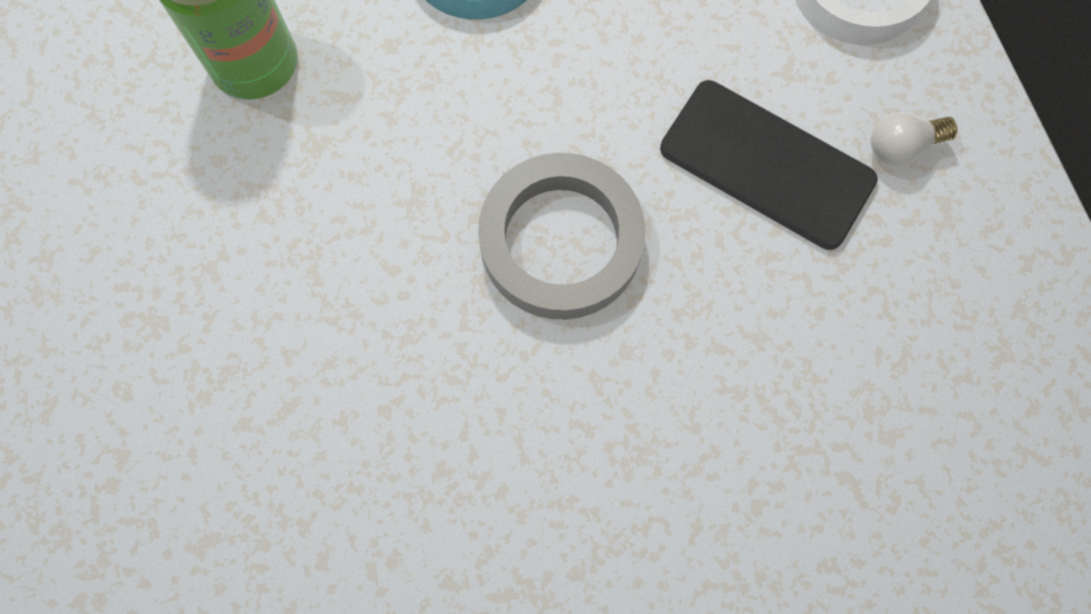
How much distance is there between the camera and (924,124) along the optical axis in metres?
0.628

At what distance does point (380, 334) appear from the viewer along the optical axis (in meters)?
0.618

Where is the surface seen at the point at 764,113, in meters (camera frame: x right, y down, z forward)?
(0.154, -0.136, 0.655)

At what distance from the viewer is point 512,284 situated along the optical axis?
1.979ft

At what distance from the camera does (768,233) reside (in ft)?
2.098

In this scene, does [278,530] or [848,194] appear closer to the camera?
[278,530]

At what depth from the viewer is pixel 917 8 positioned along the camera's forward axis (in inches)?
26.02

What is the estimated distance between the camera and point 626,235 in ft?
2.011

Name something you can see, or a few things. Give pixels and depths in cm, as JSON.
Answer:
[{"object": "bulb", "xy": [909, 137], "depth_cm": 62.1}, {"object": "phone", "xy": [769, 165], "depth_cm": 64.4}]

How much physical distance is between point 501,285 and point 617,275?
0.076 metres

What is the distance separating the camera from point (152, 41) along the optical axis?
2.223 feet

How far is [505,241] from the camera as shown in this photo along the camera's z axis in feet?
2.006

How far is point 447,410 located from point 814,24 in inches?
15.18

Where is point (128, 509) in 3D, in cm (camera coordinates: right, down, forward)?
(-26.3, 12.7, 58.7)

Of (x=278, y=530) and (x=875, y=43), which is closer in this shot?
(x=278, y=530)

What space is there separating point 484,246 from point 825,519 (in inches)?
10.95

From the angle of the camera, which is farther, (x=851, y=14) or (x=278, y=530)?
(x=851, y=14)

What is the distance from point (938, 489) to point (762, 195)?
222 millimetres
